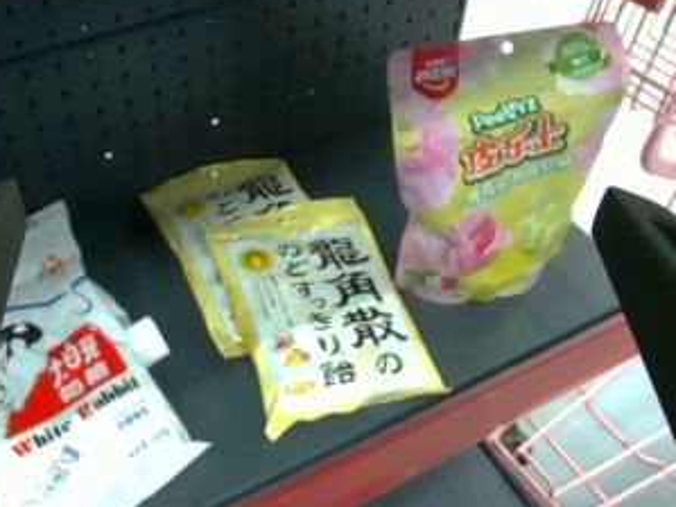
| distance camera to point (154, 39) | 0.547 meters. |
| point (573, 426) camera range | 1.111 meters. |
| extra depth of point (322, 195) over point (613, 50) | 0.126 meters. |
| point (96, 82) observed depth | 0.541 meters. |
| true distance point (439, 333) to point (50, 91) | 0.339 meters. |
| Euclidean point (573, 426)–point (96, 82) | 0.856 meters. |
| point (50, 91) depth from viewpoint | 0.526 meters. |
